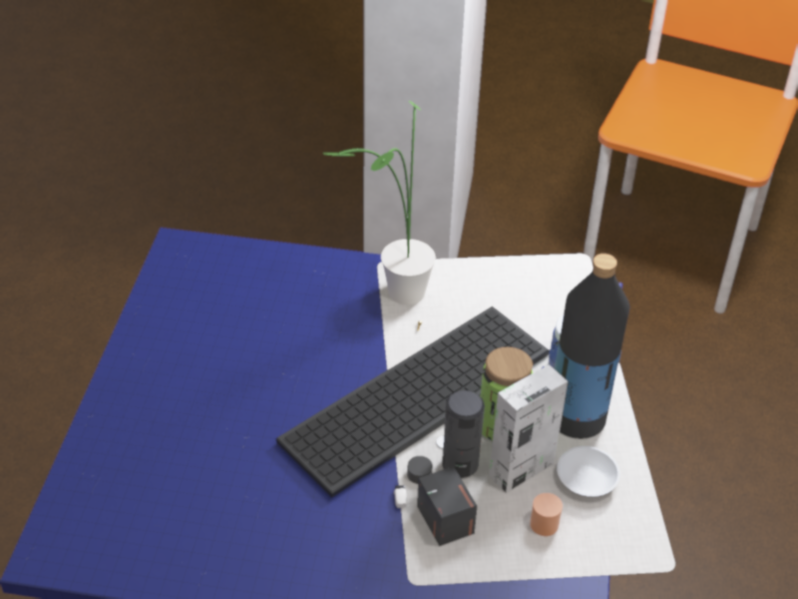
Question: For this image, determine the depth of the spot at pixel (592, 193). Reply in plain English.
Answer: Looks like 3.78 meters.

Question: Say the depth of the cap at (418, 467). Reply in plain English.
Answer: Looks like 1.78 meters.

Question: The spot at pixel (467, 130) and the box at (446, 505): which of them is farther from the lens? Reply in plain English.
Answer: It would be the spot at pixel (467, 130).

